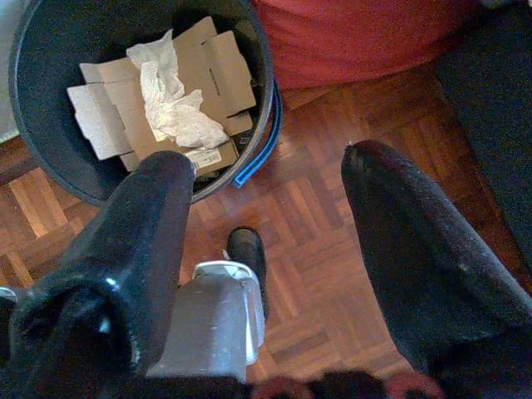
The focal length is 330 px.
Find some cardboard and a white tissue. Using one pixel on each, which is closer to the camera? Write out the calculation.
Cardboard: at (213, 66), depth ~ 42.8 cm
White tissue: at (174, 116), depth ~ 48.4 cm
Comparison: 42.8 < 48.4
Closer: cardboard
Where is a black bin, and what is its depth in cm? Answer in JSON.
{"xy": [61, 33], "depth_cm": 40.0}
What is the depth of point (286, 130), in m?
0.627
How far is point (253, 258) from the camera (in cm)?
58.4
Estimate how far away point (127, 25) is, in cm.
43.9
